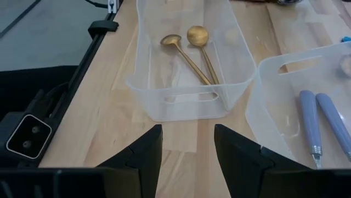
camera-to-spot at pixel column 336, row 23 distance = 0.35 metres
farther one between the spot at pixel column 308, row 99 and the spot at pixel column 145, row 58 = the spot at pixel column 145, row 58
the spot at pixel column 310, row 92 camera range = 0.25 metres
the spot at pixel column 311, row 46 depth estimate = 0.32 metres
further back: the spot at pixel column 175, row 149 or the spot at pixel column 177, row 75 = the spot at pixel column 177, row 75
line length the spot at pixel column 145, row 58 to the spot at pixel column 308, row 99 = 0.26 metres
